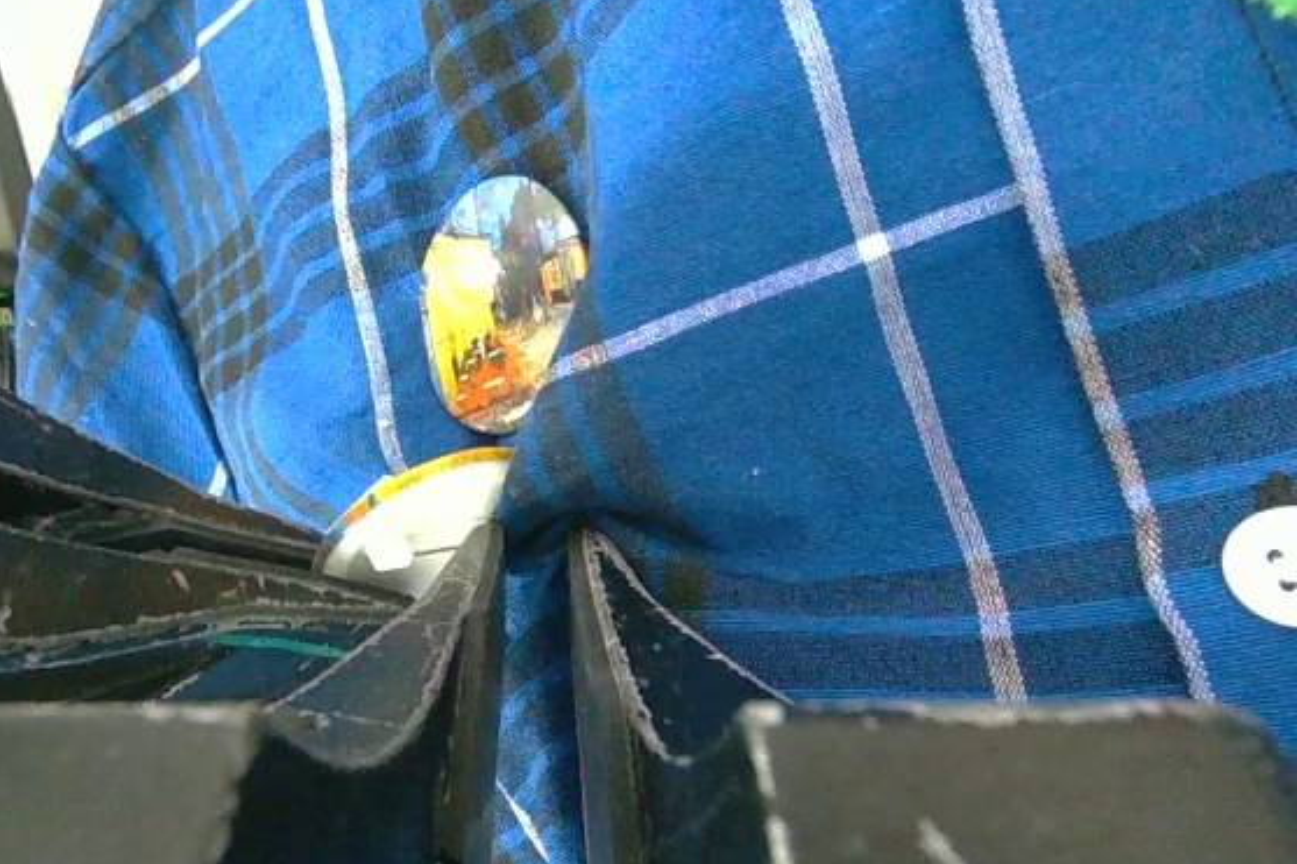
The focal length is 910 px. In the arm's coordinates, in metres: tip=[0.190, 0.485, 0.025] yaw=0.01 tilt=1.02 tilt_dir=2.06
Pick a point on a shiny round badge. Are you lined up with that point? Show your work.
Shiny round badge: at (508, 257)
Where the gripper would land if lowered straight down: (536, 548)
Gap right in the image ≈ -0.008 m
Gap up in the image ≈ 0.049 m
Image right, in the arm's axes = (cos(yaw), sin(yaw)) = (cos(0.01), sin(0.01)) = (1.000, 0.010)
Image up, in the arm's axes = (-sin(yaw), cos(yaw)) = (-0.010, 1.000)
Move = gap right × image right + gap up × image up = -0.008 × (1.000, 0.010) + 0.049 × (-0.010, 1.000) = (-0.008, 0.049) m
Goal = tip + move = (0.190, 0.485) + (-0.008, 0.049) = (0.182, 0.534) m
Distance to move = √((-0.008)² + 0.049²) = 0.050 m
Lined up (within 0.02 m)? 0.050 ≥ 0.02, so no
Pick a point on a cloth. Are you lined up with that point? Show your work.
Cloth: at (920, 394)
Where the gripper would land if lowered straight down: (536, 548)
Gap right in the image ≈ 0.060 m
Gap up in the image ≈ 0.024 m
Image right, in the arm's axes = (cos(yaw), sin(yaw)) = (cos(0.01), sin(0.01)) = (1.000, 0.010)
Image up, in the arm's axes = (-sin(yaw), cos(yaw)) = (-0.010, 1.000)
Move = gap right × image right + gap up × image up = 0.060 × (1.000, 0.010) + 0.024 × (-0.010, 1.000) = (0.060, 0.025) m
Goal = tip + move = (0.190, 0.485) + (0.060, 0.025) = (0.250, 0.510) m
Distance to move = √(0.060² + 0.025²) = 0.065 m
Lined up (within 0.02 m)? 0.065 ≥ 0.02, so no
